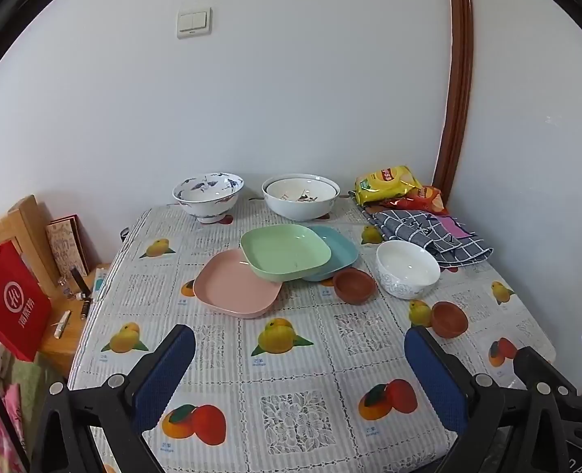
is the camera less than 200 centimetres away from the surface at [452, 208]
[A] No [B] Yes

B

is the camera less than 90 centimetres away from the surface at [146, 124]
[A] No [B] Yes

B

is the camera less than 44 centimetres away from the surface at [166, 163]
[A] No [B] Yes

A

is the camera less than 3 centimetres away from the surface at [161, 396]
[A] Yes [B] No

B

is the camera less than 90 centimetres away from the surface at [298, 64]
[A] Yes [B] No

A

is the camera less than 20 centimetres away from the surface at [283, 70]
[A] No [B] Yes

A

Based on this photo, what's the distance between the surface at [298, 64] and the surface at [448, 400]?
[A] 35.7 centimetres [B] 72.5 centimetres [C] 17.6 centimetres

B

